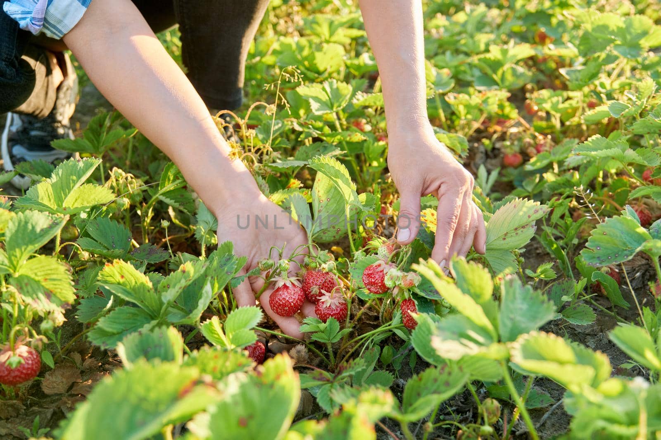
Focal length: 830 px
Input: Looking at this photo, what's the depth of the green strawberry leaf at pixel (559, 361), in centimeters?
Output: 49.9 centimeters.
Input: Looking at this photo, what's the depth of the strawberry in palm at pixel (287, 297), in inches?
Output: 26.2 inches.
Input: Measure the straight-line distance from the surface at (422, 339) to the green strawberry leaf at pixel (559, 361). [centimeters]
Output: 10.1 centimeters.
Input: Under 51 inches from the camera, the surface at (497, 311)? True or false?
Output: True.
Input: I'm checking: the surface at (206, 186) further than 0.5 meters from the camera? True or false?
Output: True.
